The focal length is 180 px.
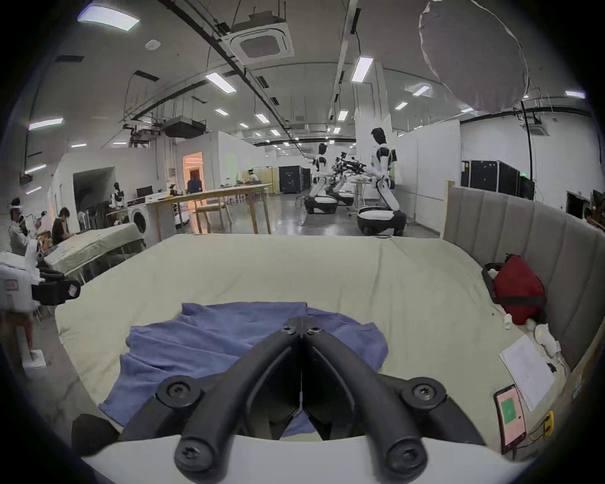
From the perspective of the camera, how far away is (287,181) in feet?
25.561

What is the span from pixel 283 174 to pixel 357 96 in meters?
4.566

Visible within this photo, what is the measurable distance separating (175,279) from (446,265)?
1145 mm

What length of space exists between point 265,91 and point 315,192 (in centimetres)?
611.8

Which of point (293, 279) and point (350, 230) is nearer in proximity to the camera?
point (293, 279)

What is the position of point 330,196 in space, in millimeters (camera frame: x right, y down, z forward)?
(603, -994, 3785)

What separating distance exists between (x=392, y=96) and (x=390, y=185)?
664.3cm

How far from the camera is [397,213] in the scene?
2.210m

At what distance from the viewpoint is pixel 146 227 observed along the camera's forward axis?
2.018 meters

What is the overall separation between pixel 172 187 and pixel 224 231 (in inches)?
75.25

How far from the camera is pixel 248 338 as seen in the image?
346 mm

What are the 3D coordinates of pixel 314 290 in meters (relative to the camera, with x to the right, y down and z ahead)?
(0.037, 0.151, 0.548)

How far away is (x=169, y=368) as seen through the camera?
24.1cm

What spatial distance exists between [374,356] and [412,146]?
11.517ft

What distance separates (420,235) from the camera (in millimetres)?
2290

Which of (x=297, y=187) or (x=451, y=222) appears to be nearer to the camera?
(x=451, y=222)

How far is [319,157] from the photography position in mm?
3411

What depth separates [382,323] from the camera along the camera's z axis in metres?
0.390

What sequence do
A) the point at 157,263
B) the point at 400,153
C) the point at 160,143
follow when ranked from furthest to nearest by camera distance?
the point at 160,143 > the point at 400,153 > the point at 157,263

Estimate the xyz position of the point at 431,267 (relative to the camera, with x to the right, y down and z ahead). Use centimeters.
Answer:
(53.5, 10.6, 61.4)

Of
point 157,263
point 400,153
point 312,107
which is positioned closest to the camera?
point 157,263

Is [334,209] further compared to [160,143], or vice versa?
[160,143]

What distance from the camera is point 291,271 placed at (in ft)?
2.193
